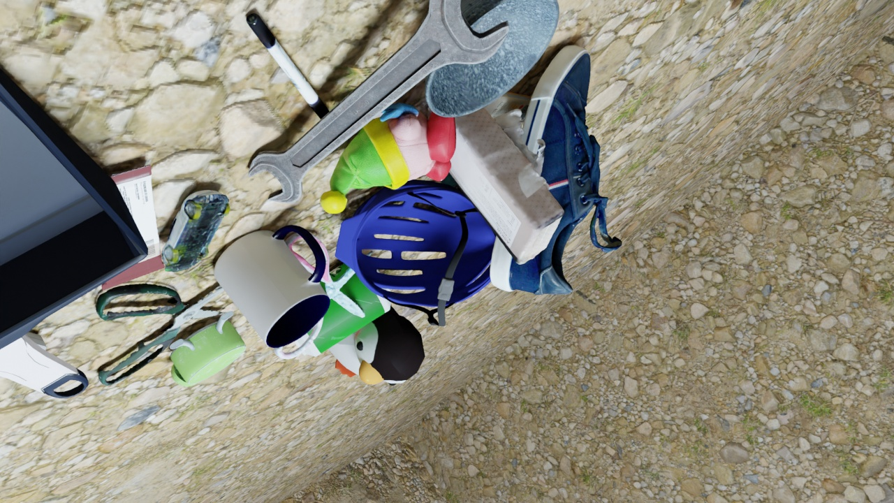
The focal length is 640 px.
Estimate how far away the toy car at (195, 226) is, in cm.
56.3
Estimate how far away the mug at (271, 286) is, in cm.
66.4
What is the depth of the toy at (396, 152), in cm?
60.8
